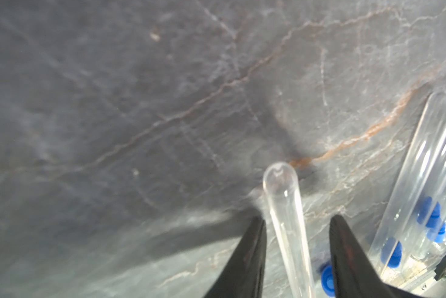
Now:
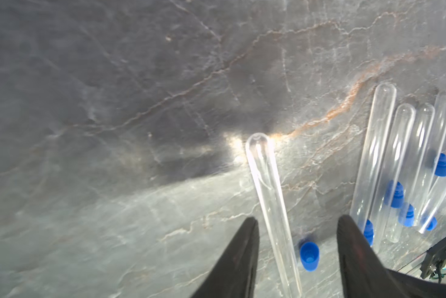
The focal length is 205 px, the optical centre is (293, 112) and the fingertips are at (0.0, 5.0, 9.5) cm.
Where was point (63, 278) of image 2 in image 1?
out of view
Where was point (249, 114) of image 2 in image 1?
[272, 137]
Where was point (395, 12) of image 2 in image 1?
out of view
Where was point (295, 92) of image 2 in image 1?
[332, 106]
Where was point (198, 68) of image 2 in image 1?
[202, 79]
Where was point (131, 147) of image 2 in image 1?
[110, 190]
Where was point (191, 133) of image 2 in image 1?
[194, 165]
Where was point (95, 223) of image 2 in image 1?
[70, 280]
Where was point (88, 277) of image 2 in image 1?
out of view
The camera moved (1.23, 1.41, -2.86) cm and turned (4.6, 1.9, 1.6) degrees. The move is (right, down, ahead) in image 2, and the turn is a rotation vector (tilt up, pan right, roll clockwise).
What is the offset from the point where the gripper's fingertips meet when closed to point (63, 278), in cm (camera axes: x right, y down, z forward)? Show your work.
Same point in image 1: out of view, so can't triangulate
Depth by eye ≈ 9.2 cm
Right of the camera ≈ -10.4 cm
Down from the camera ≈ 6.9 cm
Offset = (right, down, depth) - fingertips = (-10.4, 6.9, 9.2) - (0.0, 5.0, 9.5) = (-10.4, 1.9, -0.3) cm
Between the fingers? no
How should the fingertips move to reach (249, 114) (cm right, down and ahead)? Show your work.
Same point in image 1: (272, 137)
Lens distortion: small
With the camera's turn undone = (272, 137) rotated by (-4.6, -1.9, -1.6) degrees = (266, 155)
Shift in y = 155 - 114 = 41 px
Pixels from centre = 155 - 112 = 43 px
Depth = (focal length * move down - pixels from centre * move ahead) / shift = (205 * 1.41 - 43 * (-2.86)) / 41 = (289.05 - (-122.98)) / 41 = 412.03 / 41 = 10.0 cm
Right of the camera = (x - centre x) * depth / focal length = (249 - 293) * 10.0 / 205 = -2.1 cm
Down from the camera = (y - centre y) * depth / focal length = (114 - 112) * 10.0 / 205 = 0.1 cm
Offset = (right, down, depth) - fingertips = (-2.1, 0.1, 10.0) - (0.0, 5.0, 9.5) = (-2.1, -4.9, 0.5) cm
Between the fingers? no
